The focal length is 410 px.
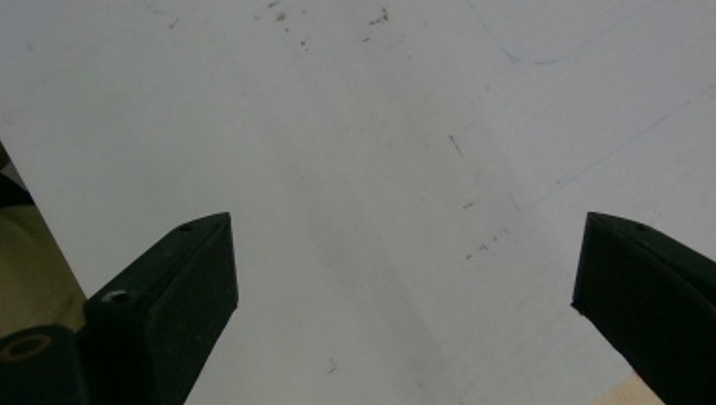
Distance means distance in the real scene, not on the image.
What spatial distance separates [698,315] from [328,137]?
8.51 inches

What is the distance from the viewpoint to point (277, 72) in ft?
0.86

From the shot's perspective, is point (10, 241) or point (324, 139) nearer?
point (324, 139)

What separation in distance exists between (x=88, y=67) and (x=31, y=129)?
50mm

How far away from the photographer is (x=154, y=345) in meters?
0.06

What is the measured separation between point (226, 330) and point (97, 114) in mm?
153

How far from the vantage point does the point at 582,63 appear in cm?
27.3

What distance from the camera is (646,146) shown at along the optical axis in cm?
26.7

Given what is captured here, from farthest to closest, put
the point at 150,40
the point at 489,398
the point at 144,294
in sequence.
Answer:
the point at 150,40 → the point at 489,398 → the point at 144,294

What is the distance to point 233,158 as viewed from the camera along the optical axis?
0.25 m

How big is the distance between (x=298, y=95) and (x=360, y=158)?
56mm

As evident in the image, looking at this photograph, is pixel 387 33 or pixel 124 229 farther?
pixel 387 33

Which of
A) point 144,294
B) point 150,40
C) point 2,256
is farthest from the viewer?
point 2,256

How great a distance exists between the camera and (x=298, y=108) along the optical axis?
26.0cm

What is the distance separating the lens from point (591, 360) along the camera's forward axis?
246mm

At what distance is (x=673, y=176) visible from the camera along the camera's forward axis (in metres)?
0.27

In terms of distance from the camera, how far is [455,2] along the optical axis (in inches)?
10.83

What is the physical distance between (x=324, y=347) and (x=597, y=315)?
179mm

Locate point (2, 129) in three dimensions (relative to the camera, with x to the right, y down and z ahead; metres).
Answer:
(-0.213, -0.044, 0.250)

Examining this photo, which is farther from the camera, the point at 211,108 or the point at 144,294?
the point at 211,108

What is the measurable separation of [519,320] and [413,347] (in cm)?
6.7

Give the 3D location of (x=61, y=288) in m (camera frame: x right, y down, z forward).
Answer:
(-0.258, 0.075, 0.360)

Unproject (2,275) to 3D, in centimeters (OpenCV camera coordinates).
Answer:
(-29.7, 6.1, 34.7)
